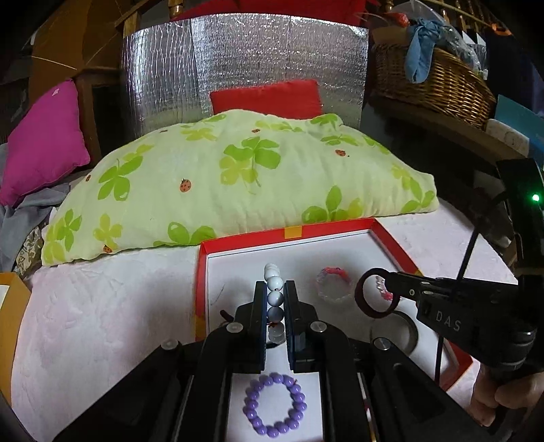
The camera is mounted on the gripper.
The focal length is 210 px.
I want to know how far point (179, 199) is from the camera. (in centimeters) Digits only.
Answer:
27.3
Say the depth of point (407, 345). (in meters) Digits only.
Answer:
0.167
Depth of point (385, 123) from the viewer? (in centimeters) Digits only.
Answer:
79.2
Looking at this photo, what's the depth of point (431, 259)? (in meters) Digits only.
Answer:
0.278
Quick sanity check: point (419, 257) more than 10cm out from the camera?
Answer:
Yes.
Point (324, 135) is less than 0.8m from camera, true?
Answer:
Yes.
